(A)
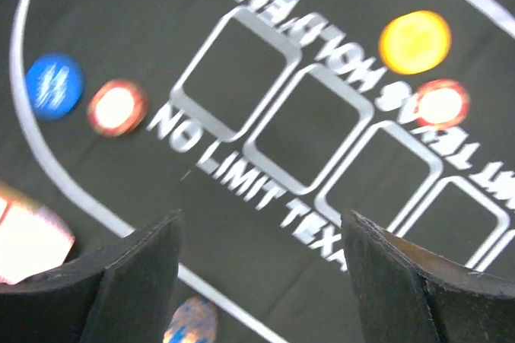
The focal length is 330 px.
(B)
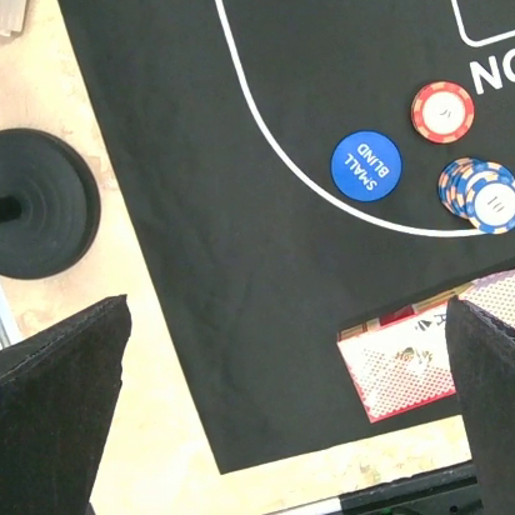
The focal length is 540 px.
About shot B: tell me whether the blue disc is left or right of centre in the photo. right
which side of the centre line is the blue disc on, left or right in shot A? left
